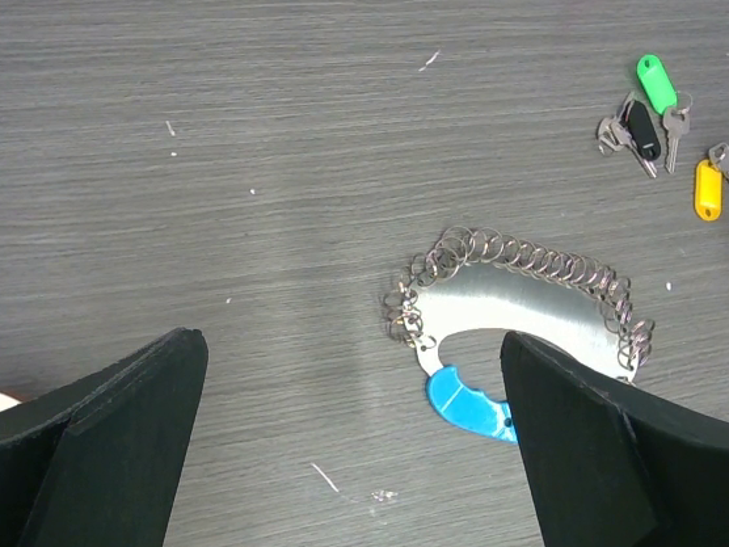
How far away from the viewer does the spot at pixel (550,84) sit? 382 millimeters
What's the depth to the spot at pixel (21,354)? 297 millimeters
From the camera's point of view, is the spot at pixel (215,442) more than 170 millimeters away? yes
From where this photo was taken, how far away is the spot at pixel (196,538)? 298 millimeters
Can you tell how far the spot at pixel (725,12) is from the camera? 419 millimeters
